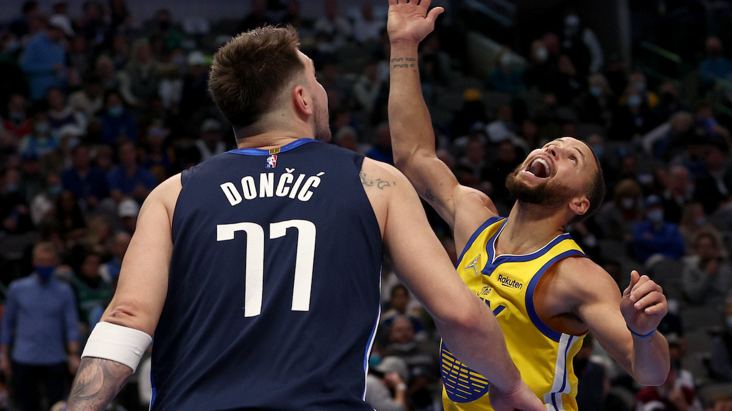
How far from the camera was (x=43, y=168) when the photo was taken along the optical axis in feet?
45.3

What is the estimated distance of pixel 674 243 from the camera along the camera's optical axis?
14596mm

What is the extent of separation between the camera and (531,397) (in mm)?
3141

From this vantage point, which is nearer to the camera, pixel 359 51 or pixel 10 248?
pixel 10 248

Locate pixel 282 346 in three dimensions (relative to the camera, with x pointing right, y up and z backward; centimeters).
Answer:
(-23, -39, -277)

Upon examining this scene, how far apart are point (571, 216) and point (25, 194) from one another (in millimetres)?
10567

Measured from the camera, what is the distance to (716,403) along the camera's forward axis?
10744 millimetres

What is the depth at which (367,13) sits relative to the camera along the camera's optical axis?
67.6ft

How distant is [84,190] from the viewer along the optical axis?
13665 millimetres

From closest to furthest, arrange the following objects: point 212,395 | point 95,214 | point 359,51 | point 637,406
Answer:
point 212,395 < point 637,406 < point 95,214 < point 359,51

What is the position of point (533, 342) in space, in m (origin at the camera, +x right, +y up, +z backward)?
(0.68, -0.56, -4.13)

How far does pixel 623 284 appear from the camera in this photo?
44.2ft

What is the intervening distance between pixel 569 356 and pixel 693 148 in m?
13.8

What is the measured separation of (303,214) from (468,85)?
1780cm

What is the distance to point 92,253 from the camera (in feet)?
37.4

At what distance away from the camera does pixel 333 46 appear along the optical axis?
19.7m

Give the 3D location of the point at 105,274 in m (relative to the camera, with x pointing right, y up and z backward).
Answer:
(-2.95, -0.79, -11.49)

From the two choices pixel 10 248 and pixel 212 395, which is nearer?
pixel 212 395

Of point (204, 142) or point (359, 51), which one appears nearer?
point (204, 142)

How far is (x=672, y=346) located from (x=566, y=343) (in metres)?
8.16

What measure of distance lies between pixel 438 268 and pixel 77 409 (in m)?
1.04

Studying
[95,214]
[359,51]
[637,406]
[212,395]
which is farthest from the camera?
[359,51]

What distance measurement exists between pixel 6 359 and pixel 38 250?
115 centimetres
